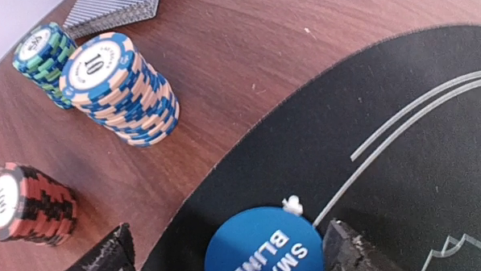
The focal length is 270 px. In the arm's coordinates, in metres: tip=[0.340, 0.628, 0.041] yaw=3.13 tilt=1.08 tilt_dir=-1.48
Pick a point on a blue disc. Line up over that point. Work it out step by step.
Blue disc: at (267, 248)
Where the gripper would land: (237, 245)
Error right in the image ≈ 0.012 m
Error up in the image ≈ -0.002 m
Image right, in the arm's axes = (cos(yaw), sin(yaw)) = (cos(3.13), sin(3.13)) = (-1.000, 0.012)
Image up, in the arm's axes = (-sin(yaw), cos(yaw)) = (-0.012, -1.000)
Move = error right × image right + error up × image up = 0.012 × (-1.000, 0.012) + (-0.002) × (-0.012, -1.000) = (-0.012, 0.002) m
Target = tip + move = (0.340, 0.628) + (-0.012, 0.002) = (0.328, 0.630) m
Distance to move = √((-0.012)² + 0.002²) = 0.012 m
Lined up before the move (within 0.02 m)? 0.012 < 0.02, so yes
